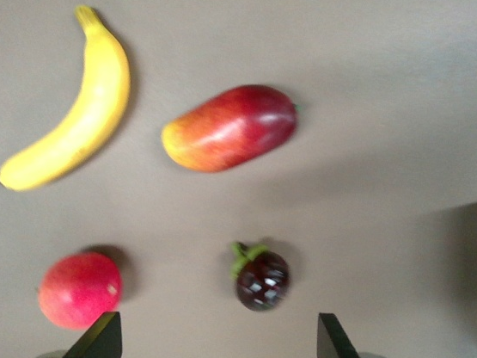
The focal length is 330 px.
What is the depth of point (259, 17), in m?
0.301
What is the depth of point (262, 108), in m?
0.273
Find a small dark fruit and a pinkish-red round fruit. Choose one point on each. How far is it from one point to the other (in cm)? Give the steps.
Small dark fruit: at (261, 280), depth: about 32.1 cm
Pinkish-red round fruit: at (81, 290), depth: about 31.6 cm
Difference in the image plane: about 17.3 cm
Depth difference = 32.1 - 31.6 = 0.5 cm
Straight-line distance = sqrt(difference in the image plane^2 + depth difference^2) = sqrt(17.3^2 + 0.5^2) = 17.3 cm
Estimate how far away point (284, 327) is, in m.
0.393
